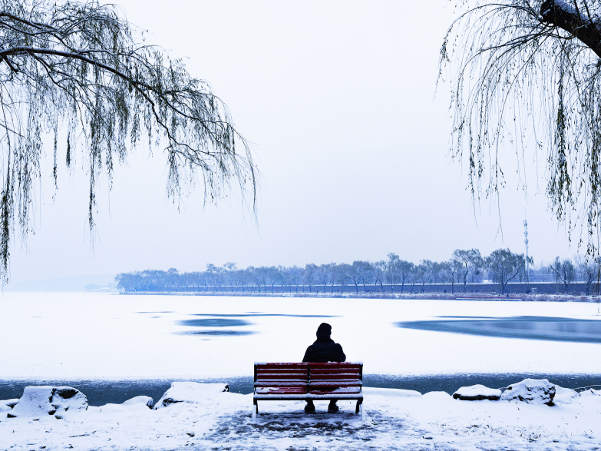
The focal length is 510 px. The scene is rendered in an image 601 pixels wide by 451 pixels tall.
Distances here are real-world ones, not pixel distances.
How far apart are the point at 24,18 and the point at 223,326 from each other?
27040 millimetres

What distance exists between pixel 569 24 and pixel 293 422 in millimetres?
5326

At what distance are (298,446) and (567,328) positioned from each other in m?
26.8

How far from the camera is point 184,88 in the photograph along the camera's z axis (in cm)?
550

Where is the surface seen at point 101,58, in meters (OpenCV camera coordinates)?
(-2.09, -1.75, 5.41)

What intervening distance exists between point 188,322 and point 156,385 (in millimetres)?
22502

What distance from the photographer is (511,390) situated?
26.6 feet

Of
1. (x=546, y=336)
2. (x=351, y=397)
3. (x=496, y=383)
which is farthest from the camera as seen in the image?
(x=546, y=336)

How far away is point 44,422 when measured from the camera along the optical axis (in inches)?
256

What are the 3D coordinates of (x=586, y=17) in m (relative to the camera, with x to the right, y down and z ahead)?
(2.39, -1.74, 4.40)

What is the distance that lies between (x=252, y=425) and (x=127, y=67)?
4485 mm

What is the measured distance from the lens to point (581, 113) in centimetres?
471

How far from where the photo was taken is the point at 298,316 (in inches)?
1616

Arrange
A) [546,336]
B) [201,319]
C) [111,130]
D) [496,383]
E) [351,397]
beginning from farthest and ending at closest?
1. [201,319]
2. [546,336]
3. [496,383]
4. [351,397]
5. [111,130]

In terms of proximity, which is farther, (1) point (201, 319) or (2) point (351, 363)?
(1) point (201, 319)

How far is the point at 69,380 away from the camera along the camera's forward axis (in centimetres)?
1287

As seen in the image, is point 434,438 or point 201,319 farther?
point 201,319

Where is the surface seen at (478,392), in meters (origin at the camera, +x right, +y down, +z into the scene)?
(2.86, 2.69, 8.23)

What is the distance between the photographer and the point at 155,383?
12396 millimetres

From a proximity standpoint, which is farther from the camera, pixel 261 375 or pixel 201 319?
pixel 201 319

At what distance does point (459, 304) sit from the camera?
2519 inches

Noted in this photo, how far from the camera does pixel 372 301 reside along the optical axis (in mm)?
78485

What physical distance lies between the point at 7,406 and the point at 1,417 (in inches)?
22.4
